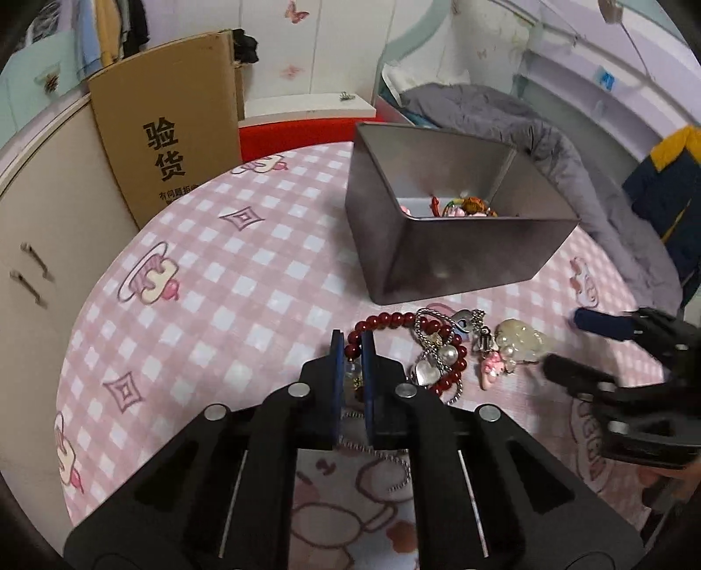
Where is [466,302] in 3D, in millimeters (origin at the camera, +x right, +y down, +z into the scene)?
(74, 21, 164)

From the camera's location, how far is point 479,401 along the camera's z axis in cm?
12.5

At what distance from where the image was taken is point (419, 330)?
5.84 inches

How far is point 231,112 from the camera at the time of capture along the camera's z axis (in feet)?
2.104

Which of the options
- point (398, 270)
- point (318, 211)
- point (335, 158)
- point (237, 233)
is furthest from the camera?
point (335, 158)

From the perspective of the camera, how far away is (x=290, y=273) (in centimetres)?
16.0

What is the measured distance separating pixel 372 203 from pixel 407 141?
0.069m

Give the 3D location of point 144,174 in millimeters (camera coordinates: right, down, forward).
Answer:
(-674, -312, 642)

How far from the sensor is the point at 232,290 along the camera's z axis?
14.8 centimetres

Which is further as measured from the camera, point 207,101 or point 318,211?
point 207,101

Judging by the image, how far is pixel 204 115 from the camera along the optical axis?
0.601 metres

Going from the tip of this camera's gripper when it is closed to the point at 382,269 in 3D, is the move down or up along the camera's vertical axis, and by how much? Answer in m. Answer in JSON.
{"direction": "up", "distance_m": 0.036}

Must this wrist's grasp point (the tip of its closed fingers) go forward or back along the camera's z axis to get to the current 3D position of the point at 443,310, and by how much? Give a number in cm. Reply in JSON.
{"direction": "forward", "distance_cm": 2.8}

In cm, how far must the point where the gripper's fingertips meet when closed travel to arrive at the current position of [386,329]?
2.5

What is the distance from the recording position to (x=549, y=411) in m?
0.120

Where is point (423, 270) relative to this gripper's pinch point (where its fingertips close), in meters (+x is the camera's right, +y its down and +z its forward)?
(0.036, -0.035, 0.004)

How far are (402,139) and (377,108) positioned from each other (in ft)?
4.794

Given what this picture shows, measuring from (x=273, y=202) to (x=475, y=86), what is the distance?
1.575m

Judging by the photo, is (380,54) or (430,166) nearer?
(430,166)

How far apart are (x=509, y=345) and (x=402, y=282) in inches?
3.16

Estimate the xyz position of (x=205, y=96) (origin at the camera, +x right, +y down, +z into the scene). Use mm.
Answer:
(-410, -486, 555)

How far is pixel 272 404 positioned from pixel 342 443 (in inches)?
2.32

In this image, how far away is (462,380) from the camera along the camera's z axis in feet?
0.433

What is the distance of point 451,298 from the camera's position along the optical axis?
16.5 cm

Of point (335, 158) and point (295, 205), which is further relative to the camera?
point (335, 158)

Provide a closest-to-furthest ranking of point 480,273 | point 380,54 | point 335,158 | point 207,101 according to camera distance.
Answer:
point 480,273 < point 335,158 < point 207,101 < point 380,54

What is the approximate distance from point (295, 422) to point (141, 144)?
902 millimetres
